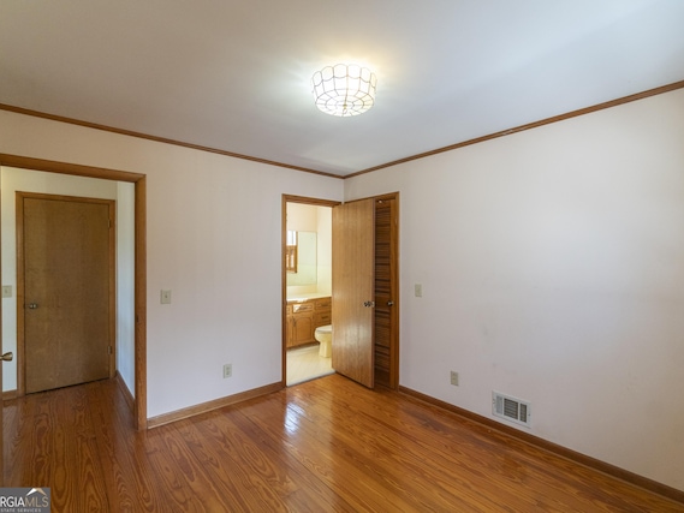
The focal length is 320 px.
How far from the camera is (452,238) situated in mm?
2843

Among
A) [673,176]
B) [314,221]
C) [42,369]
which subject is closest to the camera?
[673,176]

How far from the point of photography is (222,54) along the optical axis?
1595mm

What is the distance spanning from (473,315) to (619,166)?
4.75 feet

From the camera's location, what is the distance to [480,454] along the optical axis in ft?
7.29

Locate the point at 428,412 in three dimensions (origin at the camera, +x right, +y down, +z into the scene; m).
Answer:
(0.79, 1.41, 2.86)

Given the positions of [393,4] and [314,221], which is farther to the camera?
[314,221]

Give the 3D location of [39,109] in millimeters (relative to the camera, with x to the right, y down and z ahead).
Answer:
(-2007, -975, 2258)

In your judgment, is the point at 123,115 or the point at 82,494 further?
the point at 123,115

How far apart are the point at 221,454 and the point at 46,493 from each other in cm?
91

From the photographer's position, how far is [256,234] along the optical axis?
10.7 feet

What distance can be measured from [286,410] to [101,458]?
1.32 meters

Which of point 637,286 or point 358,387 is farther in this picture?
point 358,387

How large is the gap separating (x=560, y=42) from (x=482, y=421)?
8.63ft

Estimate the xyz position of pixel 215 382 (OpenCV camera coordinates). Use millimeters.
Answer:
(-1152, 1165, 3036)

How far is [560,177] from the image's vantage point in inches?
86.1

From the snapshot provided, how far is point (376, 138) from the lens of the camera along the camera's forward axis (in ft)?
8.81

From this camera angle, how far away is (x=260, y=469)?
2132 millimetres

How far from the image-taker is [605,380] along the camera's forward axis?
1.98 meters

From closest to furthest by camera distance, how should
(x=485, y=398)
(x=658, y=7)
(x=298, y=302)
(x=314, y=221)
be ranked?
(x=658, y=7) → (x=485, y=398) → (x=298, y=302) → (x=314, y=221)

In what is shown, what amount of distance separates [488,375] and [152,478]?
8.09ft

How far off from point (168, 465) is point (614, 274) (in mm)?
3142

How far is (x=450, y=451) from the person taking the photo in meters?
2.28
